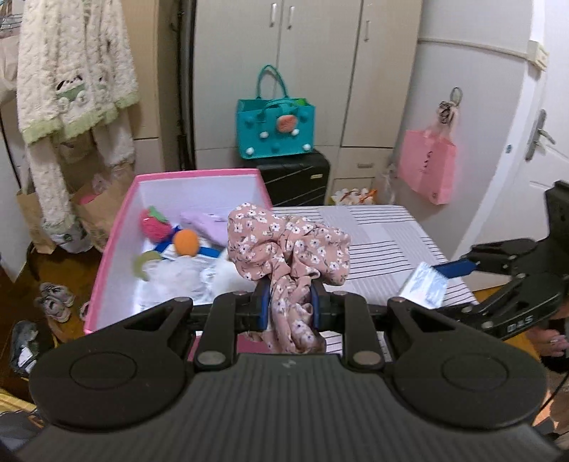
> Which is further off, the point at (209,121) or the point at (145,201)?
The point at (209,121)
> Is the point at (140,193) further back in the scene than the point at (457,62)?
No
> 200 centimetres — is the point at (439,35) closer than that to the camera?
Yes
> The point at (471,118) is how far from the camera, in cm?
81.7 centimetres
